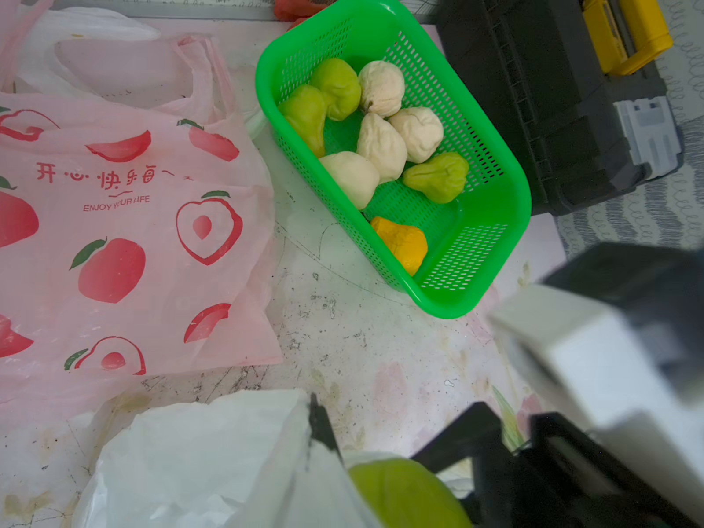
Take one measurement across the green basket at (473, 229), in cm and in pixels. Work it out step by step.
Actual size ~ 37.5 cm
Edges: (302, 23), (494, 278)
Apparent size = sqrt((494 - 302)**2 + (278 - 23)**2) = 319 px
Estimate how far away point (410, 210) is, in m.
0.473
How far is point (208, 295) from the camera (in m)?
0.280
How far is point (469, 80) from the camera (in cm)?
51.3
